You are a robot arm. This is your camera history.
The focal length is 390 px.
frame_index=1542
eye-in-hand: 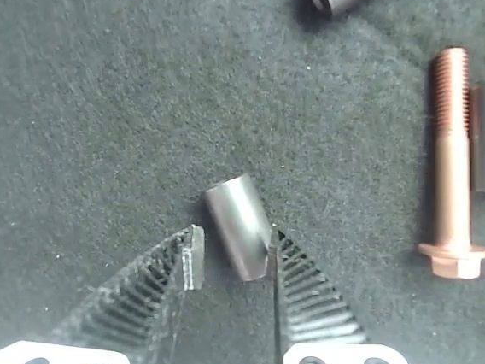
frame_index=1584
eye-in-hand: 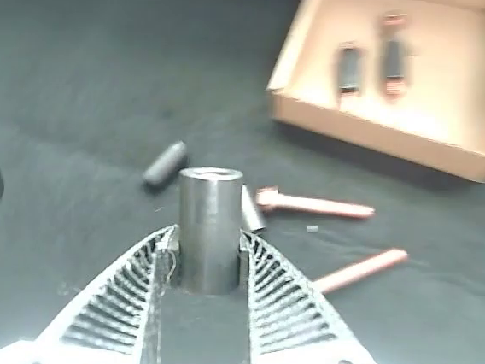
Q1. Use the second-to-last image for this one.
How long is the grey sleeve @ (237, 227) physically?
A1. 37 mm end to end.

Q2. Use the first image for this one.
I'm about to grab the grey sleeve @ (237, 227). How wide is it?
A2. I'd put it at 18 mm.

